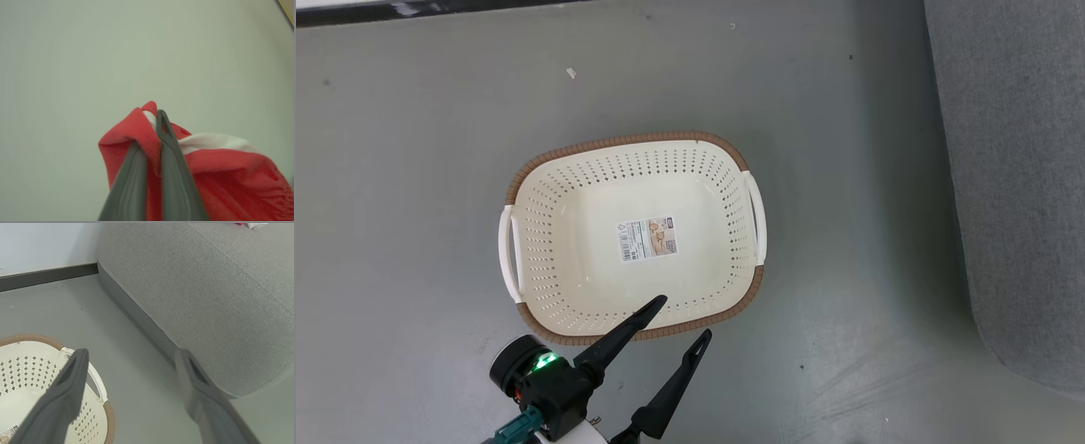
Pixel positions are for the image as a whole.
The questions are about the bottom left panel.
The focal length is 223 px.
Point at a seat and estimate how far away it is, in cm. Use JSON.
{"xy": [217, 285], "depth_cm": 42.0}
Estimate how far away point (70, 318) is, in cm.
60.0
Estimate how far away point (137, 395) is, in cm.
52.5
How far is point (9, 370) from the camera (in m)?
0.369
